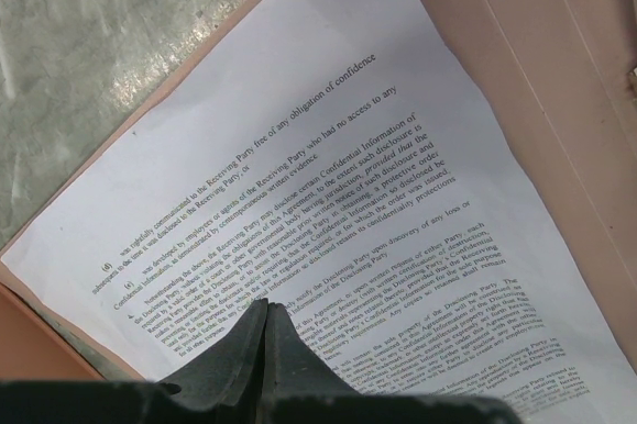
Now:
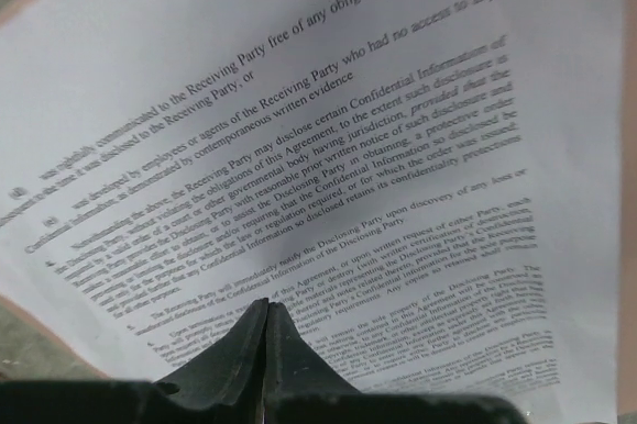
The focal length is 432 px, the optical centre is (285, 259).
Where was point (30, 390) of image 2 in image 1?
on the gripper
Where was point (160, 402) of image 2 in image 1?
on the gripper
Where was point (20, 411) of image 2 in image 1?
on the gripper
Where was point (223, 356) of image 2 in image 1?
on the gripper
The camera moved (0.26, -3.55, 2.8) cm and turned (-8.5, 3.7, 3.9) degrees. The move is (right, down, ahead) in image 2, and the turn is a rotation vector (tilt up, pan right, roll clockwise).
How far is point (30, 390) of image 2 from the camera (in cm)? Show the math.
In image 1: it moves with the camera, so can't triangulate
Estimated depth ≈ 3.3 cm
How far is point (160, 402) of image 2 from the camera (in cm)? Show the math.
In image 1: it moves with the camera, so can't triangulate
Estimated depth ≈ 3.6 cm
